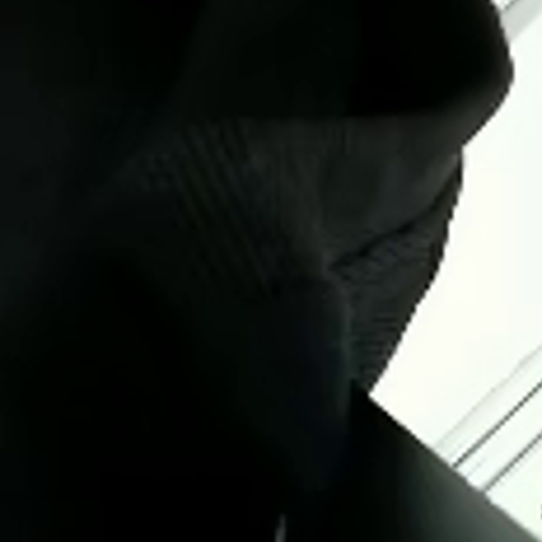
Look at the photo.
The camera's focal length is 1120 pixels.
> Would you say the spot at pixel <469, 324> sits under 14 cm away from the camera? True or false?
False
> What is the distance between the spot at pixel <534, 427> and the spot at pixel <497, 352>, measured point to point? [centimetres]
Approx. 2.6 cm
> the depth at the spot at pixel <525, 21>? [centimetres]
Approx. 26.8 cm
